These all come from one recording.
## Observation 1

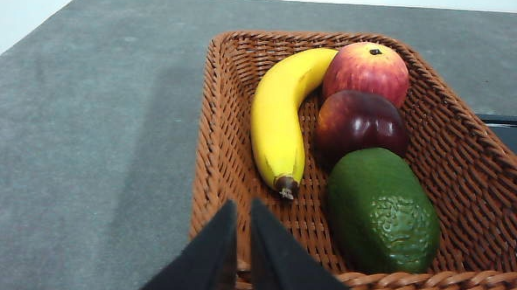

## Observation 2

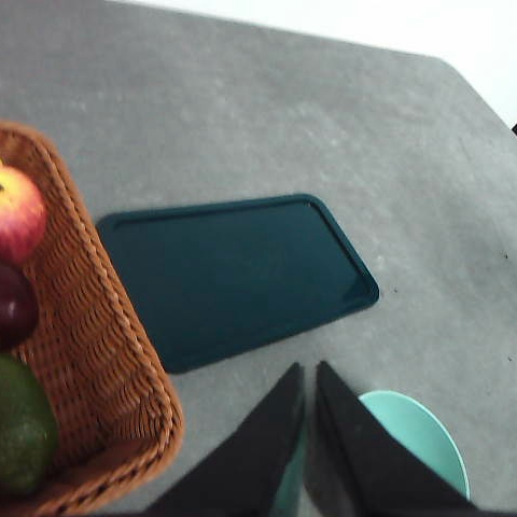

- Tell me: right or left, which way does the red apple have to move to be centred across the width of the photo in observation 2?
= right
